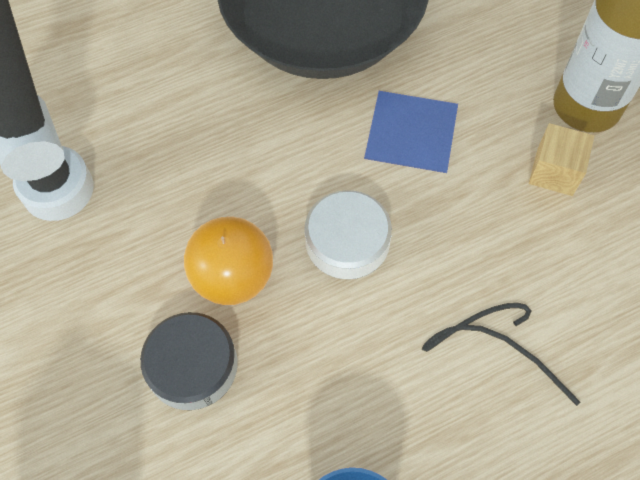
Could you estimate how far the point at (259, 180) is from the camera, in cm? ~81.3cm
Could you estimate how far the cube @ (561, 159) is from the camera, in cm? ~76.6cm
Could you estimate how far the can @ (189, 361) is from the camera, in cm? ~69.1cm
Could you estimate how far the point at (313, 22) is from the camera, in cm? ~90.0cm
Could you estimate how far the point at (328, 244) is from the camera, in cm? ~74.0cm
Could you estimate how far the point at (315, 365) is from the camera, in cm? ~72.4cm
